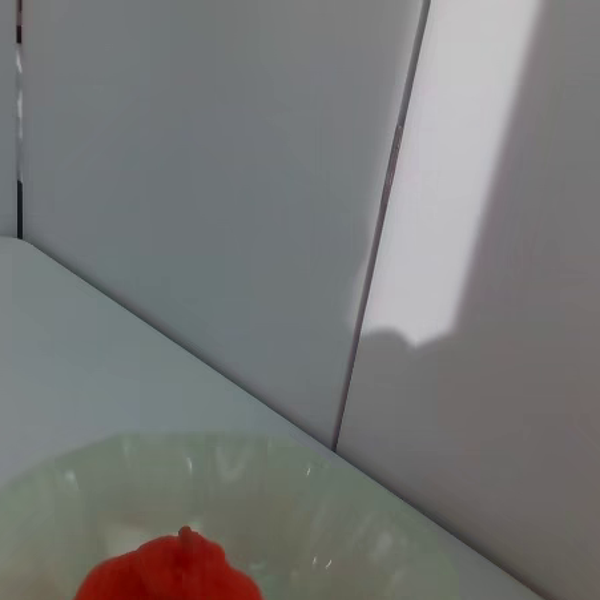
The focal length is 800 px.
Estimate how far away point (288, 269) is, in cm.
52.1
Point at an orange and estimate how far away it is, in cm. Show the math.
Pixel: (166, 592)
Opposite edges: (81, 582), (254, 582)
Apparent size = 254 − 81 = 173 px
Real size ≈ 7.0 cm
Distance from the camera = focal length × real size ÷ apparent size = 800 × 7.0 ÷ 173 = 32.4 cm
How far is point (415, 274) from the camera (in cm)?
45.1
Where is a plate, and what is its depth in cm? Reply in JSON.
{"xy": [391, 558], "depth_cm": 37.8}
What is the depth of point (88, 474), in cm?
38.2
